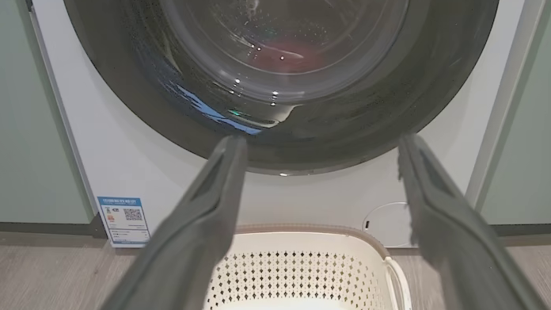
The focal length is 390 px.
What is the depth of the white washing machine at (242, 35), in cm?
49.0
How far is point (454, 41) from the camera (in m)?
0.470
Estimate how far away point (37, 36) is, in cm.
48.5
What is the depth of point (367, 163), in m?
0.600
